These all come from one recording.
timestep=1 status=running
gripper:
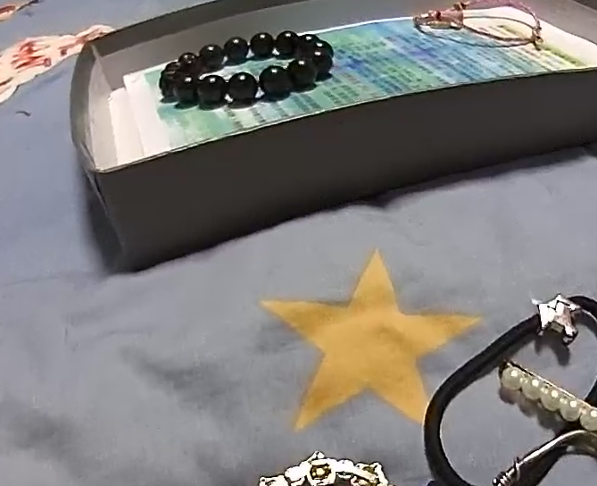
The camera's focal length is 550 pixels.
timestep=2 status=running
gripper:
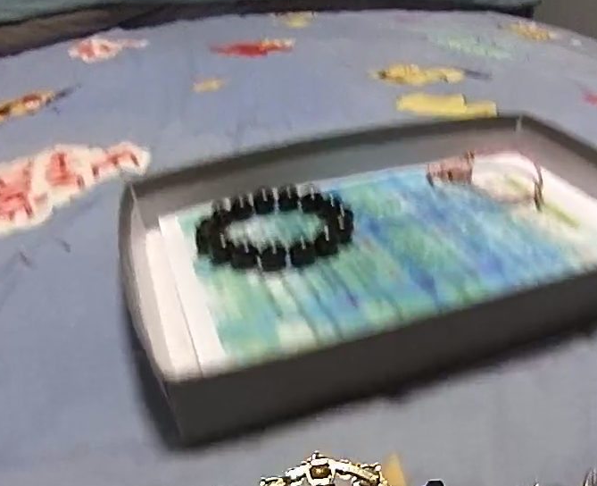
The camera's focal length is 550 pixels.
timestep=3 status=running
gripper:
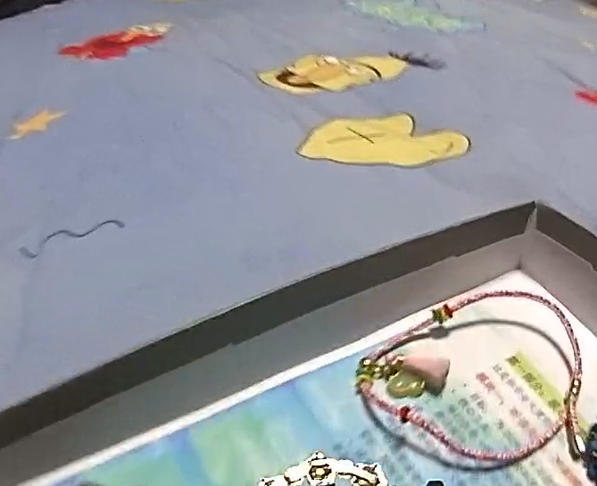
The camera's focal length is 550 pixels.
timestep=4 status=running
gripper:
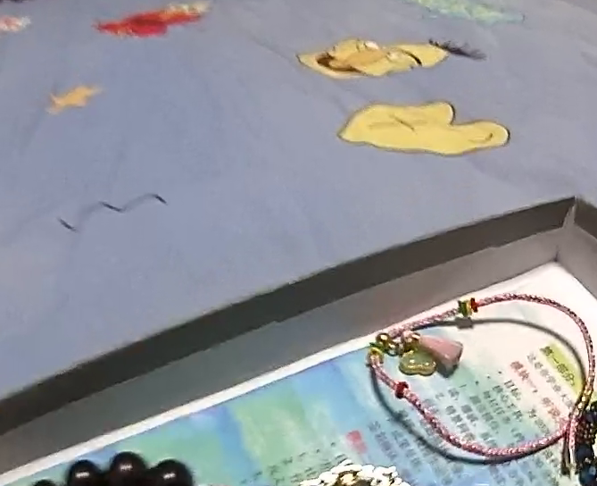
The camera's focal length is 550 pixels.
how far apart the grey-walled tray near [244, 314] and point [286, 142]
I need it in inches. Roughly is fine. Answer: Approximately 7 inches.
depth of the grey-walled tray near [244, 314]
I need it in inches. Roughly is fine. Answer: Approximately 7 inches.
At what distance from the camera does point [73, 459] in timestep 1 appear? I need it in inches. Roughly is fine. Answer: Approximately 4 inches.
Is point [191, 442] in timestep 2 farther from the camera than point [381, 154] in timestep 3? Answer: No.
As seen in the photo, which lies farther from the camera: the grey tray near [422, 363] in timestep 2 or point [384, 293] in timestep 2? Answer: Point [384, 293] in timestep 2.
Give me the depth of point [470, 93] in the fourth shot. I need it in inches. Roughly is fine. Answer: Approximately 15 inches.
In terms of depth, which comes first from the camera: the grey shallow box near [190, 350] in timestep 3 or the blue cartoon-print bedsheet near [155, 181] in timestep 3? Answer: The grey shallow box.
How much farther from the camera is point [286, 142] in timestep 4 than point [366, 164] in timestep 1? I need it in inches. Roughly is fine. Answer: 6 inches.
